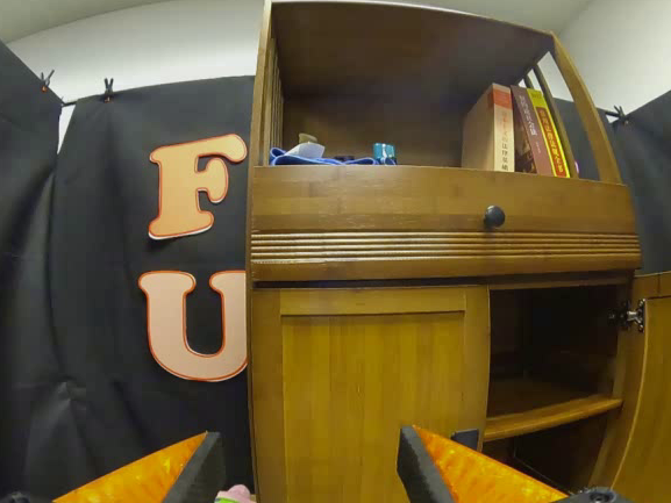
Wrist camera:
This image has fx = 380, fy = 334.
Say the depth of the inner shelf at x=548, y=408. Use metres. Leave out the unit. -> 0.470
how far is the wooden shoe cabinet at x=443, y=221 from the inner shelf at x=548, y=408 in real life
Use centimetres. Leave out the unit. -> 38.8
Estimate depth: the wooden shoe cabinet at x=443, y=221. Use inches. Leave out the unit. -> 16.1
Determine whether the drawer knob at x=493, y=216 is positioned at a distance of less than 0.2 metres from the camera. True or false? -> False.
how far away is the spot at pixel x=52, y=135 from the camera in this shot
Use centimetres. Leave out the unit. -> 86.0
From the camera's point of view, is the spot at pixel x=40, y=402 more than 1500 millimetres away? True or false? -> False.
